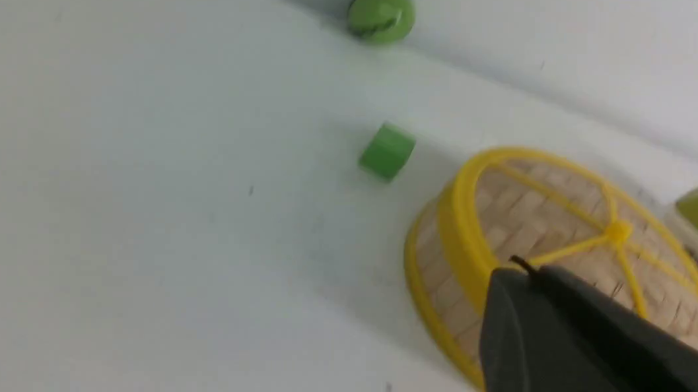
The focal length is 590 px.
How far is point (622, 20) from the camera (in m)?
0.687
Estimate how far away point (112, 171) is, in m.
0.471
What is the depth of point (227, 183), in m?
0.509
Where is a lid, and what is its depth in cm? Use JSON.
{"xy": [562, 221], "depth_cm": 46.1}
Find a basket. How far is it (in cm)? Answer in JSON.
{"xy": [444, 293], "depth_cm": 45.8}
